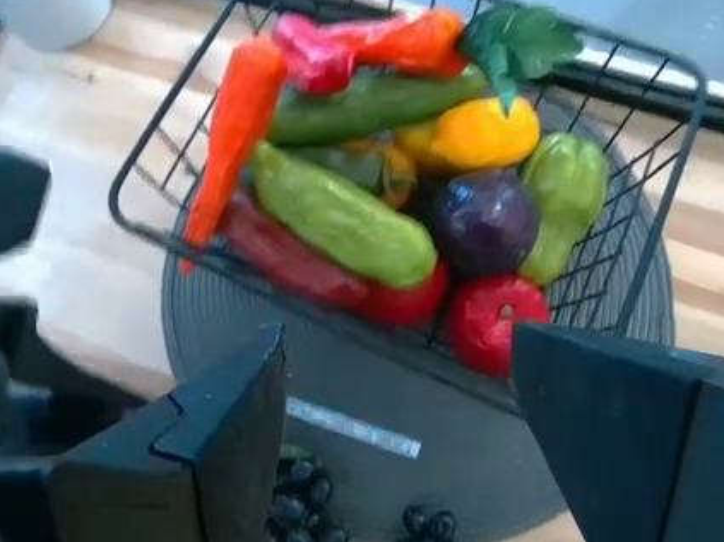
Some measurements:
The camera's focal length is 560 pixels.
Suppose the frame gets spun around a half turn. Would the red pepper at (498, 300) then be to the left or right of the cucumber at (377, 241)?
(A) right
(B) left
B
If the orange toy carrot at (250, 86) and the cucumber are sorted by x with reverse=False, which ends up last, the cucumber or the orange toy carrot?
(A) the cucumber
(B) the orange toy carrot
A
To set a sponge in the same half of the image as the orange toy carrot, should the robot put it in the right or left half?
(A) left
(B) right
A
If this photo were cut into a left photo and a right photo, which one, left or right, would the red pepper at (498, 300) mostly be missing from?
(A) right
(B) left
B
